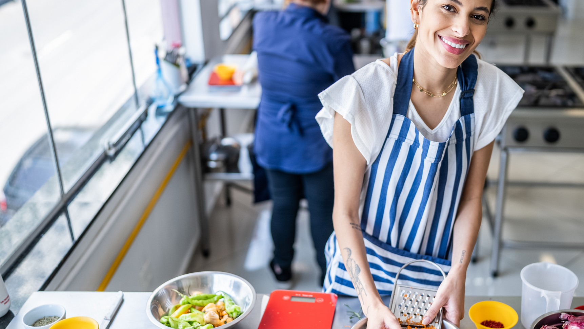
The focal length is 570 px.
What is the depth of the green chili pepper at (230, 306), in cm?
137.2
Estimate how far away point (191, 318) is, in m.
1.320
